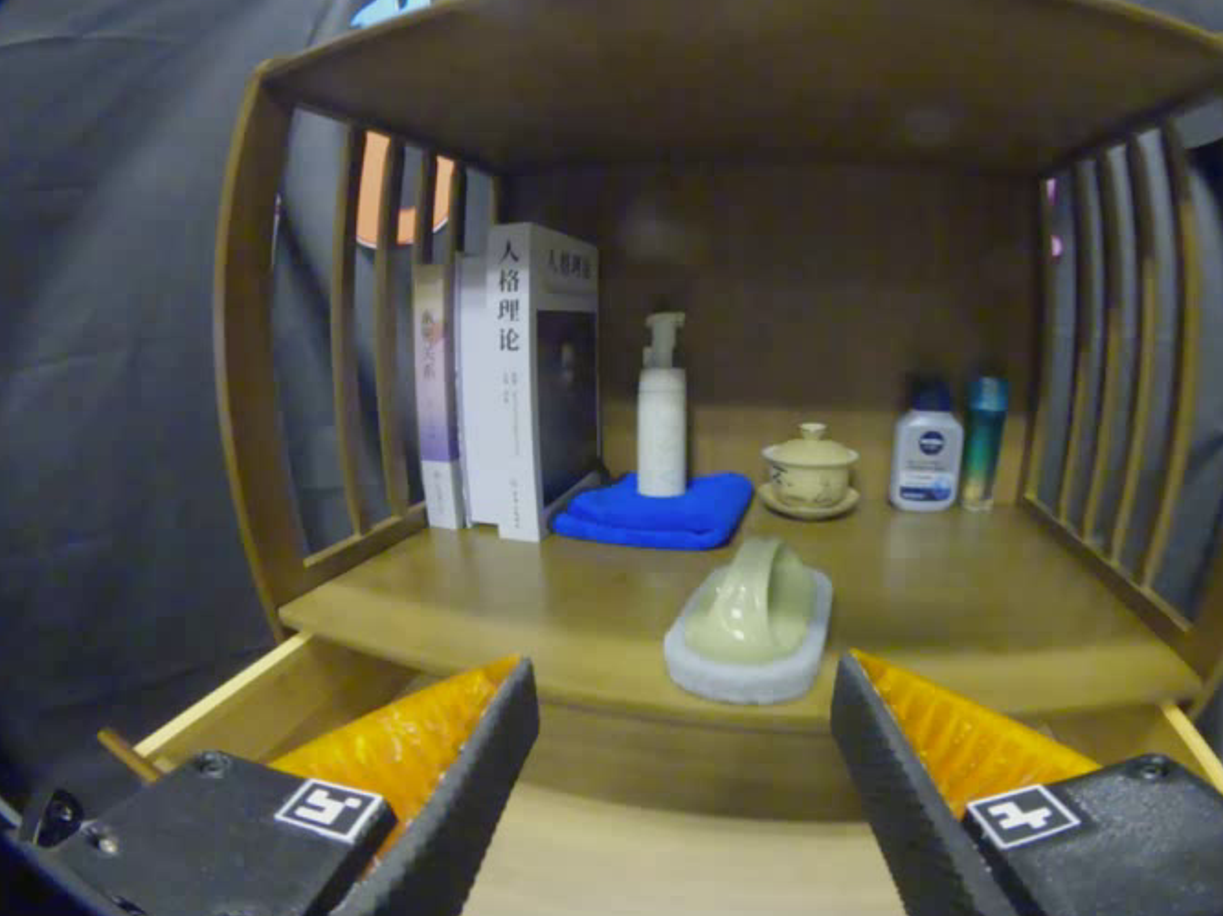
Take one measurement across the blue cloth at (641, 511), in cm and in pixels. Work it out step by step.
Real size ≈ 14.5 cm
Opposite edges: (562, 511), (744, 511)
Size in pixels = 744 − 562 = 182 px
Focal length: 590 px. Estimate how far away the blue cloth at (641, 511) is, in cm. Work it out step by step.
Depth = focal length × real size ÷ size in pixels = 590 × 14.5 ÷ 182 = 47.0 cm
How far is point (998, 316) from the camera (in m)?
0.50
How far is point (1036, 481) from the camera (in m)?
0.49
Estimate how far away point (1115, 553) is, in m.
0.33
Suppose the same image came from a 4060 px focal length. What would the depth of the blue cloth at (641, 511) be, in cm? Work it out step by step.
Depth = focal length × real size ÷ size in pixels = 4060 × 14.5 ÷ 182 = 323.5 cm
